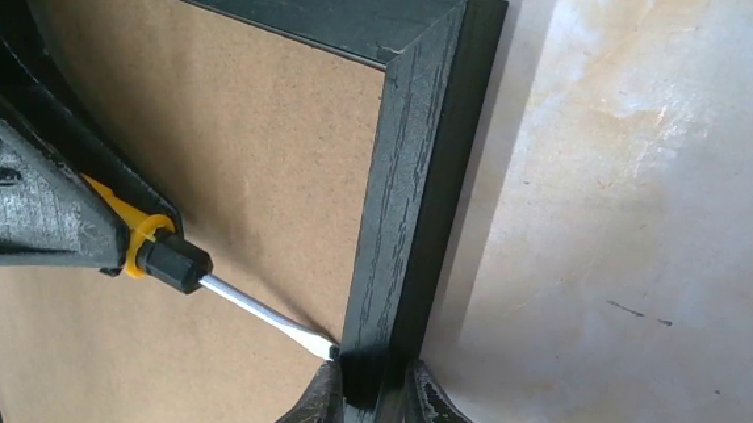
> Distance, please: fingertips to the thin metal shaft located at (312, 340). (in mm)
Straight-line range from the fingertips to the thin metal shaft located at (312, 340): 22 mm.
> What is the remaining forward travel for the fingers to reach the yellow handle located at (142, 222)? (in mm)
Along the gripper's pointing direction, the yellow handle located at (142, 222) lies ahead of the fingertips by 40 mm.
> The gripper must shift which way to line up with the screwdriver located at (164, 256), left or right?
Relative to the gripper, the screwdriver located at (164, 256) is on the left.
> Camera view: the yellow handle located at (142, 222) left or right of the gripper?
With the gripper as reference, the yellow handle located at (142, 222) sits to the left.
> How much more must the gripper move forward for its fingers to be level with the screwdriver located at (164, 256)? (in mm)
The approach-axis offset between the TCP and the screwdriver located at (164, 256) is 32 mm.
